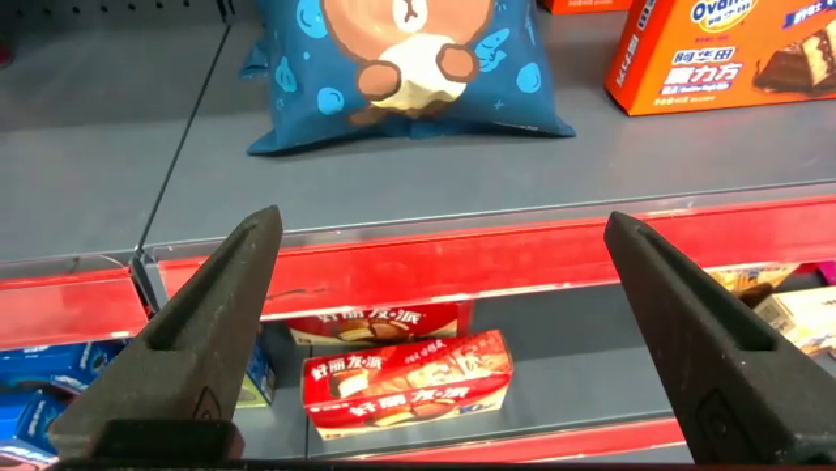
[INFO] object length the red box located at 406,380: 0.23 metres
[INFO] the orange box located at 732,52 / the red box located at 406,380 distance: 0.40 metres
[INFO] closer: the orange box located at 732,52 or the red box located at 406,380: the orange box
